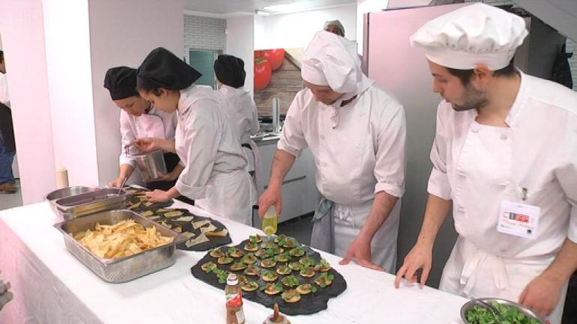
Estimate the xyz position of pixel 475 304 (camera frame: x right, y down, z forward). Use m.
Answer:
(0.49, 0.37, 1.09)

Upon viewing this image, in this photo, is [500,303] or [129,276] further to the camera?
[129,276]

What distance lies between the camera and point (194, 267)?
1.48 meters

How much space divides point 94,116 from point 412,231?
205cm

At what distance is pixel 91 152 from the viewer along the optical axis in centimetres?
273

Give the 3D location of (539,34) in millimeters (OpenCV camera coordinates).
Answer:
(1283, -656, 2127)

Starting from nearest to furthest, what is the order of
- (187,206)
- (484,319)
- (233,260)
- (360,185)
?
(484,319) < (233,260) < (360,185) < (187,206)

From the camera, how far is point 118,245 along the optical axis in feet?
4.80

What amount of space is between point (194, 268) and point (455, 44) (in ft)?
3.64

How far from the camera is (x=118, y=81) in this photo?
2.27m

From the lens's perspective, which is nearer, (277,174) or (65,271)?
(65,271)

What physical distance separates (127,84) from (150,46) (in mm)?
628

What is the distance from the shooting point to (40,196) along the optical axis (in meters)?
3.50

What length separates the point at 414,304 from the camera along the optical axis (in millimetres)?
1223

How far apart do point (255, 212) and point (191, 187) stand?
6.74ft

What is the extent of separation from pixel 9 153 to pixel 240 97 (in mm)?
3879

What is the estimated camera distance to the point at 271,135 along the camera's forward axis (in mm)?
4559

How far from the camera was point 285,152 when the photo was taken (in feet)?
7.00

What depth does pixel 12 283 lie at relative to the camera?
1948mm

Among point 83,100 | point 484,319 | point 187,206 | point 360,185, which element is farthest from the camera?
point 83,100

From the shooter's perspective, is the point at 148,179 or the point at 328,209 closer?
the point at 328,209

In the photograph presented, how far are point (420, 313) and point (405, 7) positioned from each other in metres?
1.67

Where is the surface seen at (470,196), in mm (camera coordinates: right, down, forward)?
(573, 108, 1305)
